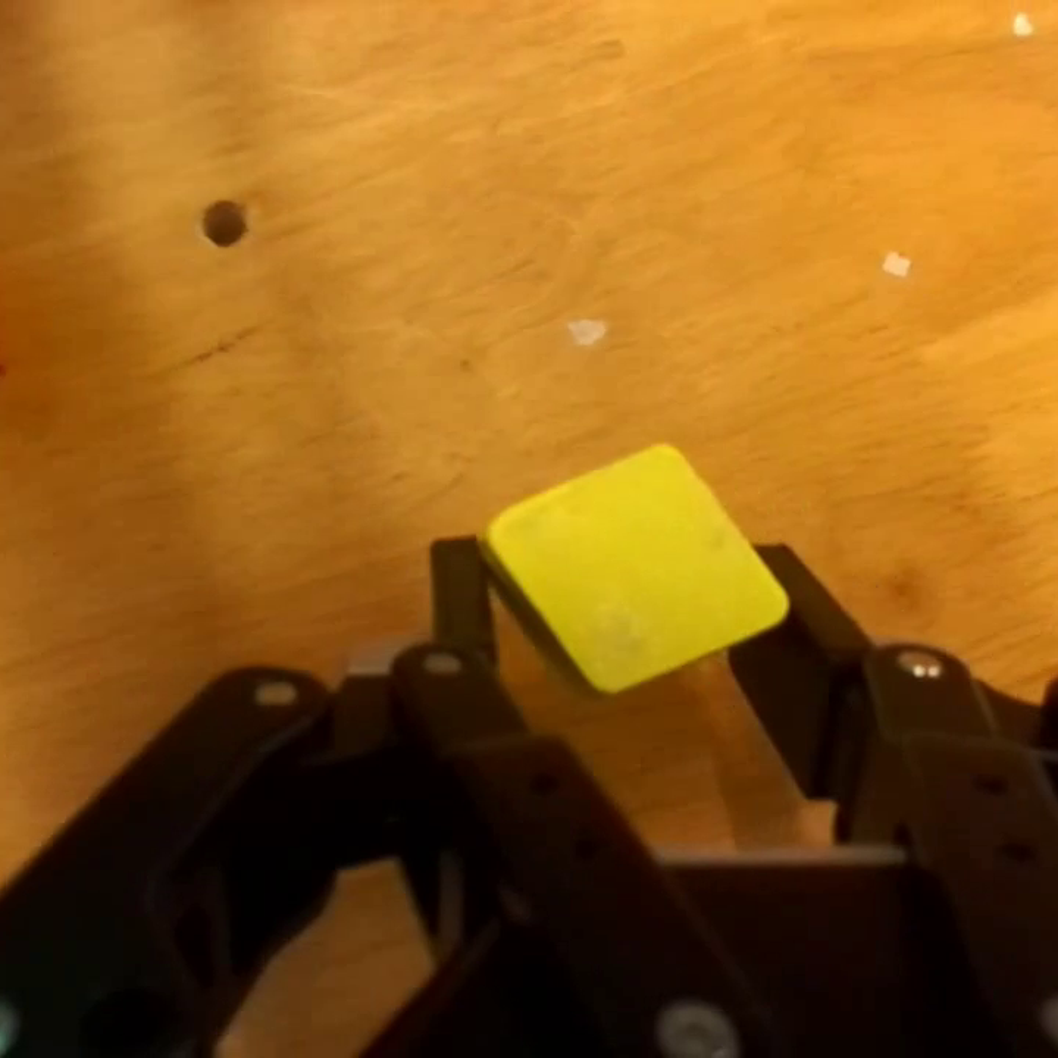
### How broad is the yellow cube near (628, 560)? [cm]
about 3.1 cm

### I'd like the distance from the camera to the yellow cube near (628, 560). [cm]
about 15.5 cm

